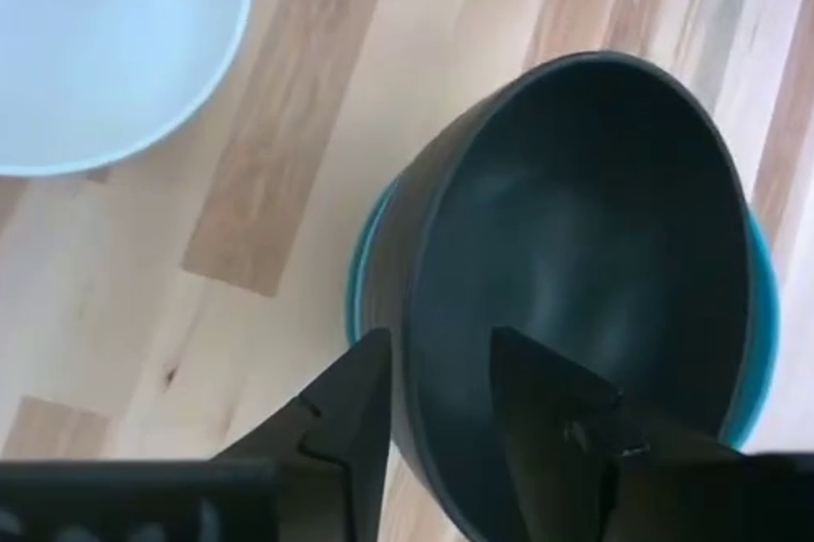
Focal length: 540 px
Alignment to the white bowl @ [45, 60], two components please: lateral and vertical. Left 6.3 inches, up 2.1 inches
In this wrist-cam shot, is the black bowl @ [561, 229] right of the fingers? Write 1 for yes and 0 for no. 1
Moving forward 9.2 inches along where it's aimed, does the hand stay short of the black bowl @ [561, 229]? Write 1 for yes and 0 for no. 0
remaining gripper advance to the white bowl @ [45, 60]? ~6.0 inches
